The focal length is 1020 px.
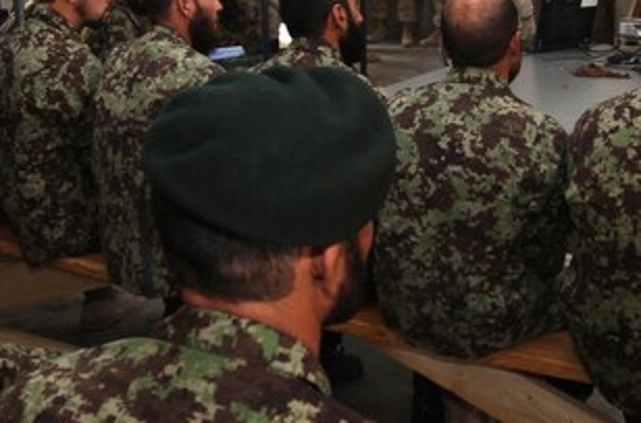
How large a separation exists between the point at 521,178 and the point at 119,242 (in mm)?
1366

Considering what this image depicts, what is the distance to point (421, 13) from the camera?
10049 mm

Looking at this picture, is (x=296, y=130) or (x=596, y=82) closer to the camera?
(x=296, y=130)

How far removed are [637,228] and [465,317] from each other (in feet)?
1.65

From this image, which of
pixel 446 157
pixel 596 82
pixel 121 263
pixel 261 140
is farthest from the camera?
pixel 596 82

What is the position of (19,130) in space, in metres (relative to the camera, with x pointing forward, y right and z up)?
(3.29, -0.95, 0.26)

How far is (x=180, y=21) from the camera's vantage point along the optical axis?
10.7 feet

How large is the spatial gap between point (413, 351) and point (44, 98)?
1451 millimetres

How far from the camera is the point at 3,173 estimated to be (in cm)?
340

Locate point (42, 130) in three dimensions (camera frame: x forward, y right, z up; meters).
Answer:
(3.30, -0.88, 0.26)

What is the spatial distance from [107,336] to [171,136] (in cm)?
303

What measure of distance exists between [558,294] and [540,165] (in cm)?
34

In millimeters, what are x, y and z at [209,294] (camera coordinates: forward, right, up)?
(989, -107, -80)

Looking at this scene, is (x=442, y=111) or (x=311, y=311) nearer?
(x=311, y=311)

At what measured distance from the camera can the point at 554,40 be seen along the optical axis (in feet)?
17.7

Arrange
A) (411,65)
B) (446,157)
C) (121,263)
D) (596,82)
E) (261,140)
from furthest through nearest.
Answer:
(411,65)
(596,82)
(121,263)
(446,157)
(261,140)

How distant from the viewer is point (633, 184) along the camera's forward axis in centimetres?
215

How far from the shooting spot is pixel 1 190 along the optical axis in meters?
3.48

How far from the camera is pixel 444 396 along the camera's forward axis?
3.00 meters

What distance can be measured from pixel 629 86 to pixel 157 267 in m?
2.42

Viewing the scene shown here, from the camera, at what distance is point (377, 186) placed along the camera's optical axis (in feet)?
3.32

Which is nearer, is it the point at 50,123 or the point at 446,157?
the point at 446,157

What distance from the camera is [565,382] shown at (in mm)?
2814
